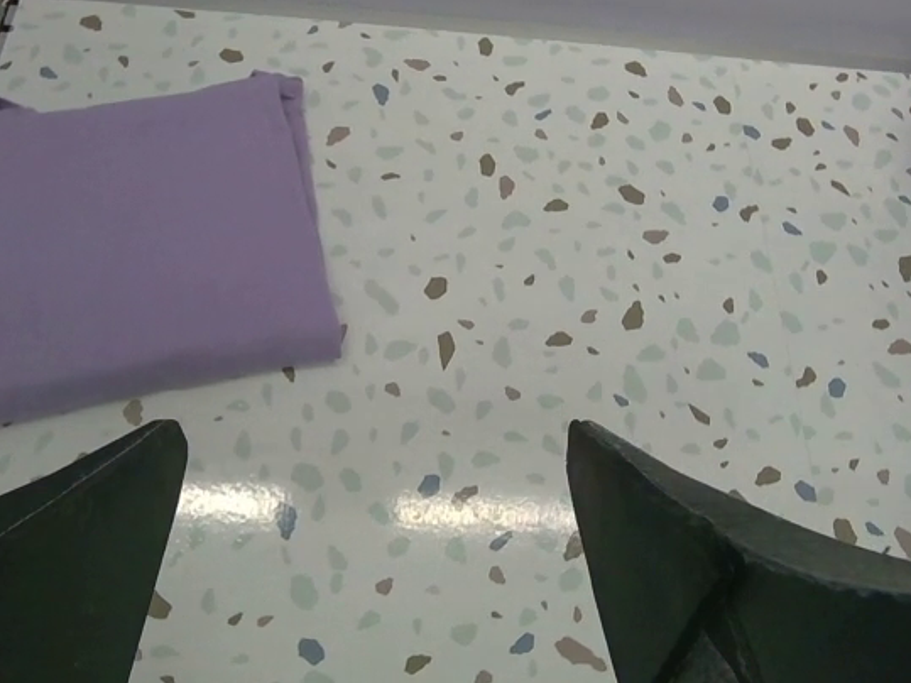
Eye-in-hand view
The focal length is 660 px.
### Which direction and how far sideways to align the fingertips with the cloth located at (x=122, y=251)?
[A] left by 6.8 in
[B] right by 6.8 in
A

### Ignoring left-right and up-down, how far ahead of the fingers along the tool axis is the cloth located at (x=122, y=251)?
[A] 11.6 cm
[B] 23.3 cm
B

